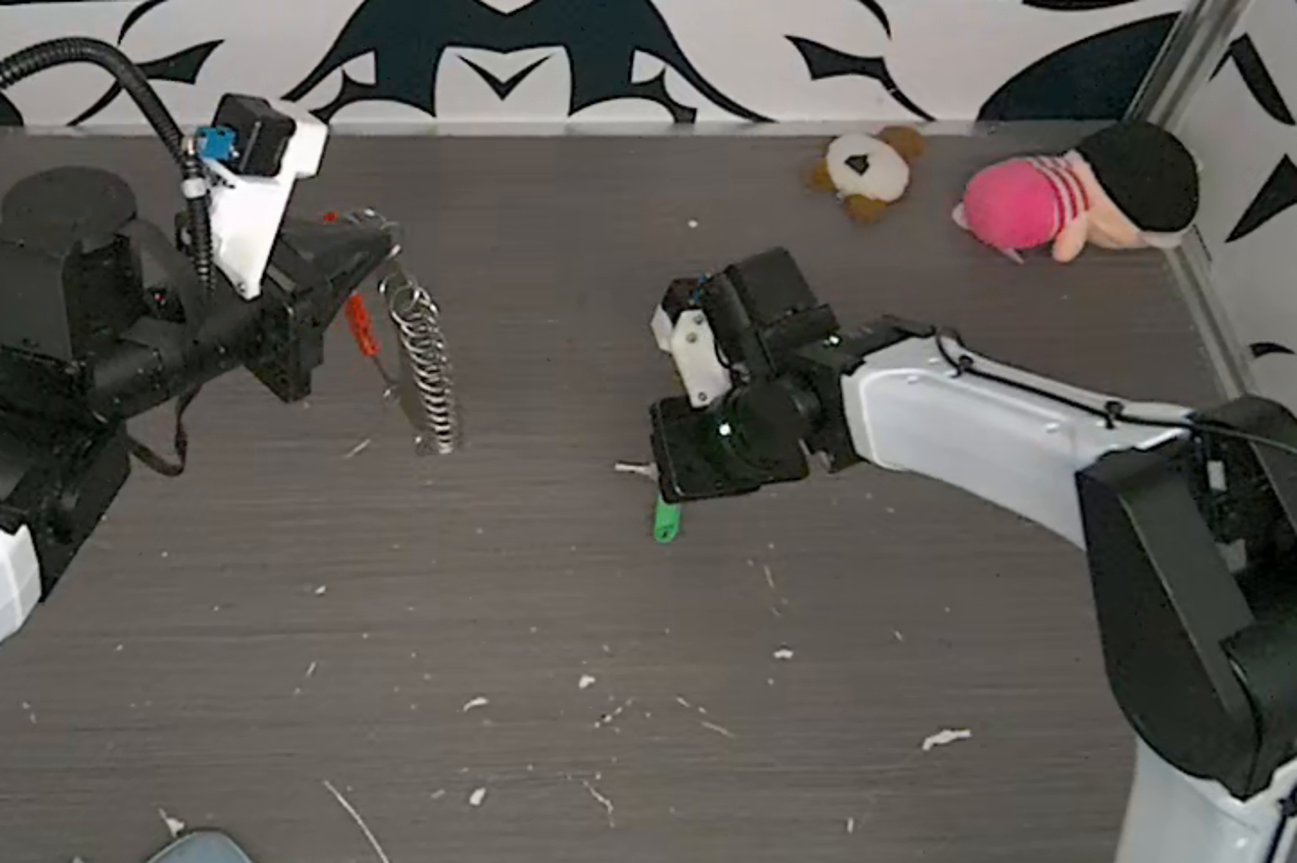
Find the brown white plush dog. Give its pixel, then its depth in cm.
(866, 175), 118.3 cm
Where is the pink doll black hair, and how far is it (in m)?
(1128, 184), 1.120 m
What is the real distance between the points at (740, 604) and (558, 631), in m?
0.131
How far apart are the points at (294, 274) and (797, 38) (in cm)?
71.8
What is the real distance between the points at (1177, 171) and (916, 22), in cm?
24.7
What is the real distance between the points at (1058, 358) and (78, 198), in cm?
85.5
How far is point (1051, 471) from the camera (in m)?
0.582
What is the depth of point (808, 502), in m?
1.005
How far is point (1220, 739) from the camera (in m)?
0.506
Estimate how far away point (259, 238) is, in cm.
65.5
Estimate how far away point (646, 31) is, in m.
1.221
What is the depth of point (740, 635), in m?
0.936
